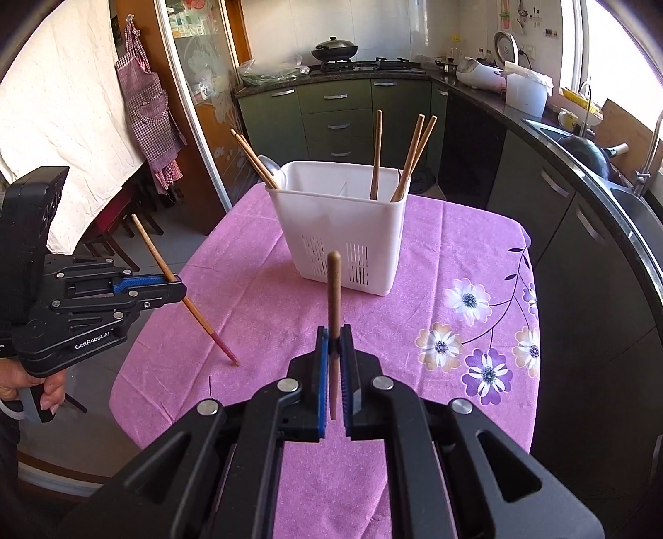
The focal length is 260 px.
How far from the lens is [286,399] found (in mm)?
73

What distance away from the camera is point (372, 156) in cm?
169.9

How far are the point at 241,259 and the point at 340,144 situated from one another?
1.52 m

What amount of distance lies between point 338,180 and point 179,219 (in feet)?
6.51

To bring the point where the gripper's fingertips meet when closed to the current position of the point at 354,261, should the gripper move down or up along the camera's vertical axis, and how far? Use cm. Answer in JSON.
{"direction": "up", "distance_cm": 5.1}

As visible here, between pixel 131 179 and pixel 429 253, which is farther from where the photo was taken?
pixel 131 179

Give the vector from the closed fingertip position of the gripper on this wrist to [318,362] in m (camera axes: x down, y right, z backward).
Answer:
(-0.002, -0.005, 0.035)

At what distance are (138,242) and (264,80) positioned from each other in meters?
1.64

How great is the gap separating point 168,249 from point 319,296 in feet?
5.60

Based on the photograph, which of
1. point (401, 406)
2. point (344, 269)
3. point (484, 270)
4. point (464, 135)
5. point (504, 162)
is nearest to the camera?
point (401, 406)

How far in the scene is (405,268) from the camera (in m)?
0.36

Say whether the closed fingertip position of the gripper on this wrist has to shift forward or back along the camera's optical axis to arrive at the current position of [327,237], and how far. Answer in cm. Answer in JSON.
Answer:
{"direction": "forward", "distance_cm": 14.6}

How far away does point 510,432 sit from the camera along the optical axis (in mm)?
195

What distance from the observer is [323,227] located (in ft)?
0.86

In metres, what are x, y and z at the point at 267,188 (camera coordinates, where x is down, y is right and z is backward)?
(-0.087, -0.064, -0.247)

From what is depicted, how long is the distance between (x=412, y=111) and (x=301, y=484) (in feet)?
6.08

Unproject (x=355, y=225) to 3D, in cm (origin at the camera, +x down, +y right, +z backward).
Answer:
(-4.7, 2.5, -24.4)

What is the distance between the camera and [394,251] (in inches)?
10.39

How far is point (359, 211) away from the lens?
0.747ft

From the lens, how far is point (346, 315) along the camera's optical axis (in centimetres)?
32.5

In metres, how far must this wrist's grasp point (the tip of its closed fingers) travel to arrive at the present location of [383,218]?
0.14

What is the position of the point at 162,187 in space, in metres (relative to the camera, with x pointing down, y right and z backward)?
(-0.469, -0.911, -1.116)

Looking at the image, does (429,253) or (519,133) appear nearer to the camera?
(429,253)

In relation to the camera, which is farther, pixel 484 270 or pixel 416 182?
pixel 416 182

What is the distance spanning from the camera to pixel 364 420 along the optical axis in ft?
0.22

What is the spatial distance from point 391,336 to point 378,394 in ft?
0.78

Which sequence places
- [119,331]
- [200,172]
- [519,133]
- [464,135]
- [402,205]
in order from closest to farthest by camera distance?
[119,331], [402,205], [519,133], [464,135], [200,172]
